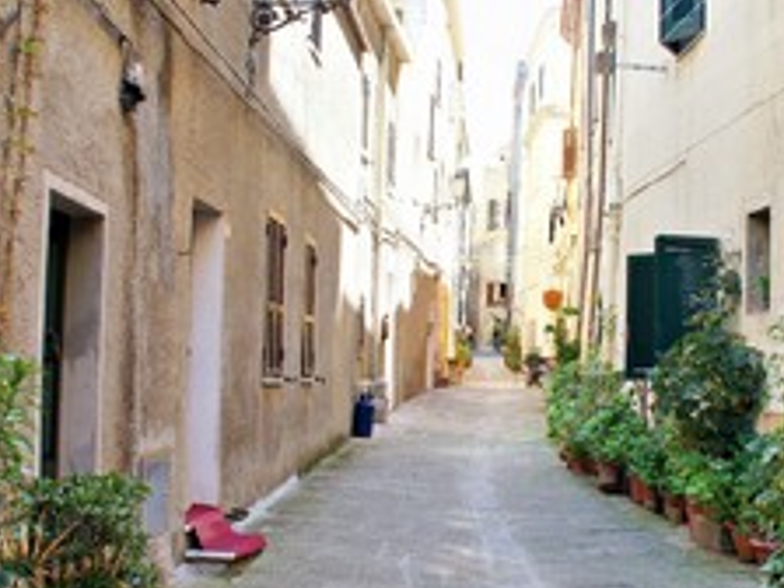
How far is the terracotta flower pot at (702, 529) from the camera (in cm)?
879.7
